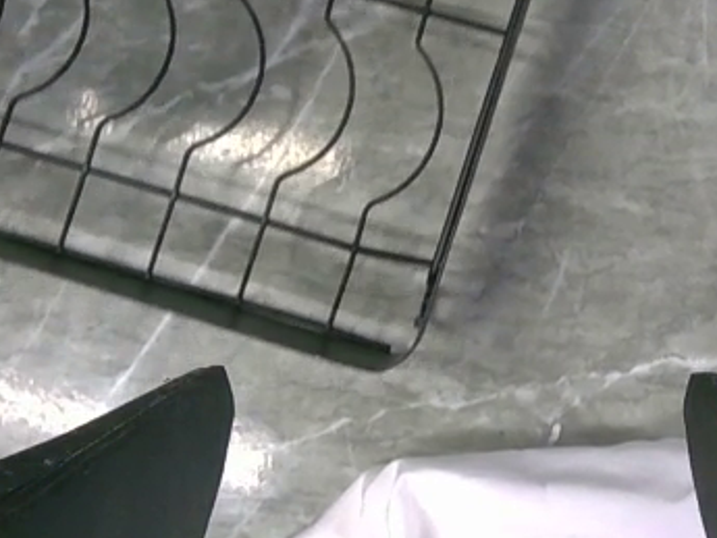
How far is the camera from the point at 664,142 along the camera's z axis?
311 millimetres

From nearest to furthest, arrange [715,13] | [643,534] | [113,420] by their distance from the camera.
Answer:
[113,420]
[643,534]
[715,13]

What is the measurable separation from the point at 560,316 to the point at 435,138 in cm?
8.7

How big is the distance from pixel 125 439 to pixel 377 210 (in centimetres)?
22.6

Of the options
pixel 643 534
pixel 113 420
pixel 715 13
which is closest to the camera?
pixel 113 420

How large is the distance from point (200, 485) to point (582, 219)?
0.219 metres

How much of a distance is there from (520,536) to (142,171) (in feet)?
0.680

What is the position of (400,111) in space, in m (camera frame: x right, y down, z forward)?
(0.017, -0.063, 0.329)

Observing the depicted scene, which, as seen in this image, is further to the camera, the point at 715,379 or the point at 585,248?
the point at 585,248

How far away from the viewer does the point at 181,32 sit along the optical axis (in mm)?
344

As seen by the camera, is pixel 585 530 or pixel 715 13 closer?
pixel 585 530

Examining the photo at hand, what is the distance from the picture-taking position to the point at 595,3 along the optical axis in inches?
12.42

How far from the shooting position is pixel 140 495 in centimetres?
11.7

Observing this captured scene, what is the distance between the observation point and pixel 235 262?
34.1 centimetres

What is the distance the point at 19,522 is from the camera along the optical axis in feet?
0.293

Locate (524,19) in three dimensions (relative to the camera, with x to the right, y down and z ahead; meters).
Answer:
(0.066, -0.099, 0.320)

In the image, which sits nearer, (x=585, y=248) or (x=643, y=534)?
(x=643, y=534)

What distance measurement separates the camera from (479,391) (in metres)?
0.325

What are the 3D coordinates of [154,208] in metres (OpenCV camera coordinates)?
(-0.081, -0.024, 0.346)

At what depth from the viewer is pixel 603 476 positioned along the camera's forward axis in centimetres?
27.9

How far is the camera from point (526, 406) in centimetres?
32.1

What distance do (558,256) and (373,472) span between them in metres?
0.113

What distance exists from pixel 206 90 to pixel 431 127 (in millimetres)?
92
